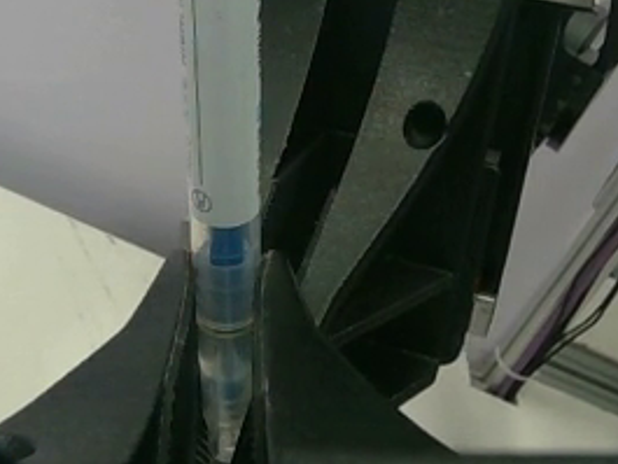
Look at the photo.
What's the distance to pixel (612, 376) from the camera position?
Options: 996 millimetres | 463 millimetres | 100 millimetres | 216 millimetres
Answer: 996 millimetres
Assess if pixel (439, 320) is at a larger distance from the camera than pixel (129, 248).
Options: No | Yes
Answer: No
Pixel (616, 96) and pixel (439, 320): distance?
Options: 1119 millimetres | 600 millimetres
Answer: 600 millimetres
